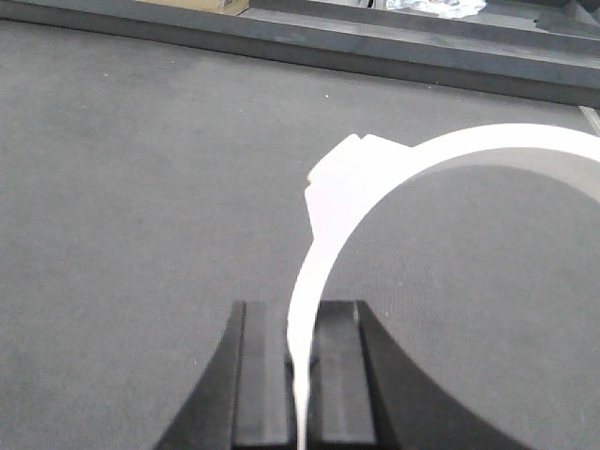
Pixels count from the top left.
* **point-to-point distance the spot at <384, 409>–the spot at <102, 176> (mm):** 630
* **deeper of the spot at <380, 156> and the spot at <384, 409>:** spot at <380, 156>
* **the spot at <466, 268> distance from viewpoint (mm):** 557
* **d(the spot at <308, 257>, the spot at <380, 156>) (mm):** 34
